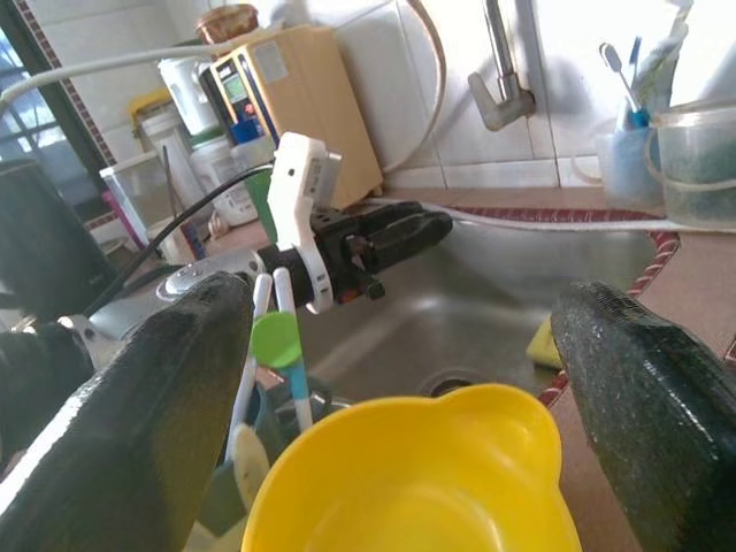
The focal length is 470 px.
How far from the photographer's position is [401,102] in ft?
2.27

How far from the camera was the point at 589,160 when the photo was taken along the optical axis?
0.52 metres

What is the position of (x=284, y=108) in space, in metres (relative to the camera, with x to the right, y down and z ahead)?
(-0.117, -0.228, 0.650)

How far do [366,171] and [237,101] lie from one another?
0.23 meters

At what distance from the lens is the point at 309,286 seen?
0.29 meters

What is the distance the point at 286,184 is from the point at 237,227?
27.50 inches

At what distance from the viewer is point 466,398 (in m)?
0.19

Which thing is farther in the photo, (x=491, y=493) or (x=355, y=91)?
(x=355, y=91)

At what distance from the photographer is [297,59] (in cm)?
65.7

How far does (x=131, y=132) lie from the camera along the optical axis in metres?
1.12

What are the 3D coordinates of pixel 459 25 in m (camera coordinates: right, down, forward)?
(0.112, -0.297, 0.557)

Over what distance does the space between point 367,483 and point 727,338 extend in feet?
0.76

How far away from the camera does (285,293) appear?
0.22m

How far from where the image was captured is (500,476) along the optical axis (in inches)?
6.86

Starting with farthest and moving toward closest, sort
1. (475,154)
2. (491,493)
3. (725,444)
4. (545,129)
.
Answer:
(475,154) > (545,129) > (491,493) > (725,444)

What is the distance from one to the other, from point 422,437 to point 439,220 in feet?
0.59

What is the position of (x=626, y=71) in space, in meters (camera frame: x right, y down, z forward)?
(0.213, -0.163, 0.376)

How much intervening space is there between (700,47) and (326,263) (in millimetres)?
382

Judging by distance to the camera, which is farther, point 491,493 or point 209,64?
point 209,64

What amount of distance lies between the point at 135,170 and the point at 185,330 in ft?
3.10

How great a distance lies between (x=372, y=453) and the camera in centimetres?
18.5

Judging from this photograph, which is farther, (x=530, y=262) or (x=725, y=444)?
(x=530, y=262)

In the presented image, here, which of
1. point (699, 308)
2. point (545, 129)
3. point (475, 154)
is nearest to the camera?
point (699, 308)
